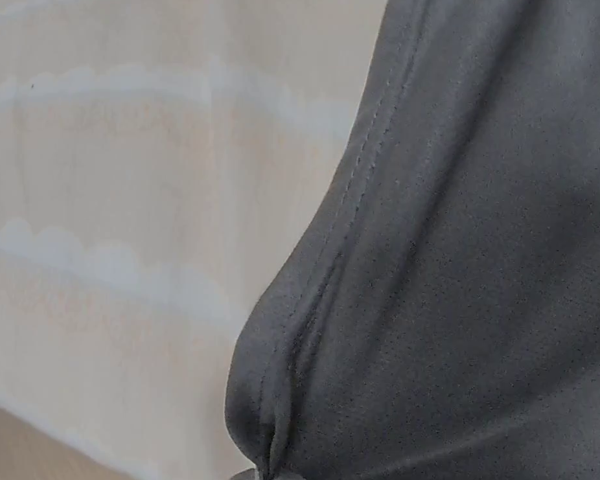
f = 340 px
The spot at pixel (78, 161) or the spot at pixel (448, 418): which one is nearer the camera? spot at pixel (448, 418)
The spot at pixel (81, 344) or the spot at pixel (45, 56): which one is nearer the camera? spot at pixel (81, 344)
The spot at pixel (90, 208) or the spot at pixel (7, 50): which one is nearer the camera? spot at pixel (90, 208)
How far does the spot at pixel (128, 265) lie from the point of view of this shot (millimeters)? 108
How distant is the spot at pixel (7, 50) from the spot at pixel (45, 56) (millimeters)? 47
